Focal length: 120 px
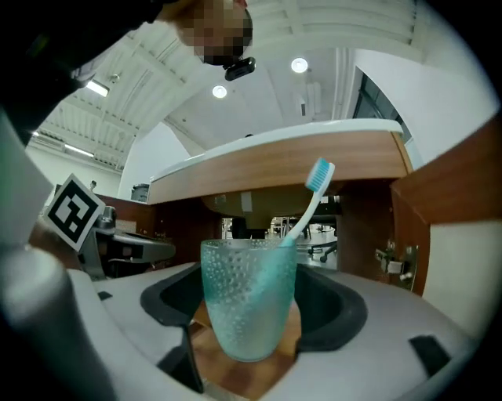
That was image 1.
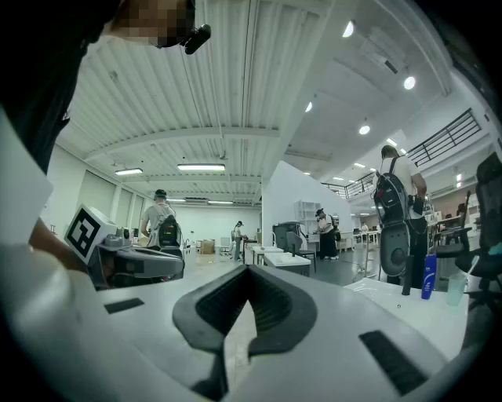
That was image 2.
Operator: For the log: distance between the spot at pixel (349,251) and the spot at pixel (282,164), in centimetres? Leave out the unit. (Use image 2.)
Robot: 404
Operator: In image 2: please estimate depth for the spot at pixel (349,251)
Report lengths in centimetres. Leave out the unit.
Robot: 346
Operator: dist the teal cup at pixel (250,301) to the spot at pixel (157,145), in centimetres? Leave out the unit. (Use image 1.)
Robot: 406
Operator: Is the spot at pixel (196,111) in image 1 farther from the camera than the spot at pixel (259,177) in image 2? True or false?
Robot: True.
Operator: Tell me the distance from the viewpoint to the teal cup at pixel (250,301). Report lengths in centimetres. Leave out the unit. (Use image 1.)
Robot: 5
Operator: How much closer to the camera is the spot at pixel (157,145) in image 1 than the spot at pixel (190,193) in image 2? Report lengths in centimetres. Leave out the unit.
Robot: 193
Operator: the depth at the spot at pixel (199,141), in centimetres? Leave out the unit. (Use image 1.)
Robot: 632
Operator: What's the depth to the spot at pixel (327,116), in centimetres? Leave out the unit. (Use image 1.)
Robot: 403
